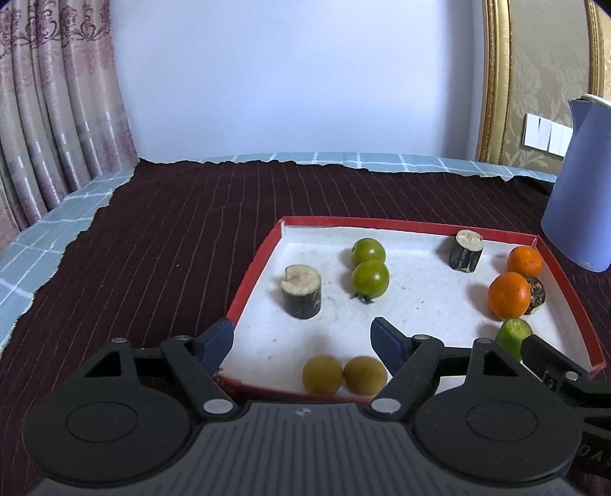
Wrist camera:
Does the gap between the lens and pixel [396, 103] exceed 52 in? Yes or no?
no
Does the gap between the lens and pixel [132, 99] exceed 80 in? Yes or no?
no
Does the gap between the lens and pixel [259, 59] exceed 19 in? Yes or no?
yes
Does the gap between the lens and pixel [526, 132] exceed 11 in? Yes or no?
yes
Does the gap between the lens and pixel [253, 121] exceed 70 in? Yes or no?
no
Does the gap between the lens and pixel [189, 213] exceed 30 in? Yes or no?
no
